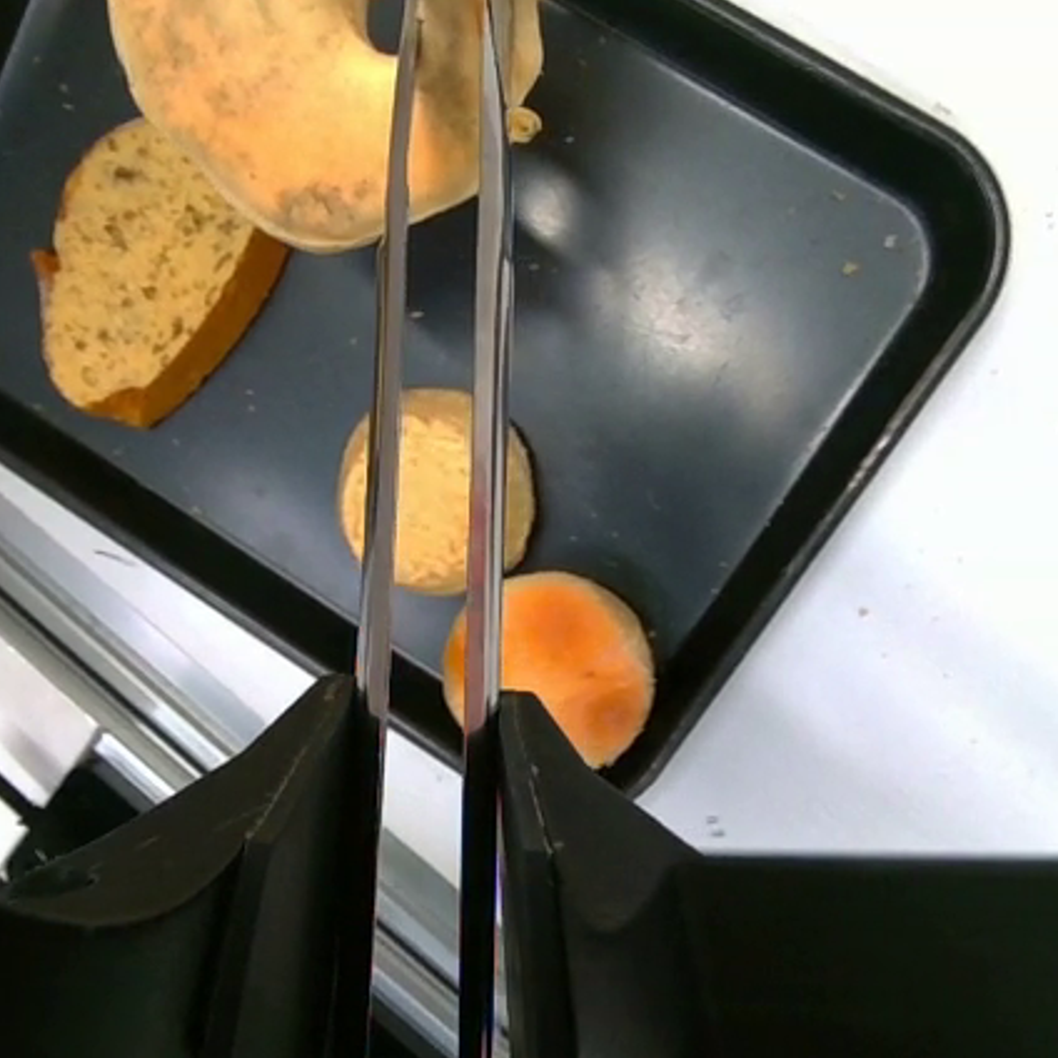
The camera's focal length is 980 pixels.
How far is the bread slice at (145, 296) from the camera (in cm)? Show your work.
True size ≈ 7.1 cm
Edge pixels: (58, 215), (219, 365)
Size in the image = √((219 - 58)² + (365 - 215)²) = 220 px
Depth = focal length · true size / size in the image = 980 · 7.1 / 220 = 31.6 cm
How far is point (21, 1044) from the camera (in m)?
0.048
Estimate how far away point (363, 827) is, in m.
0.138
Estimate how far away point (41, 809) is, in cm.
38.9
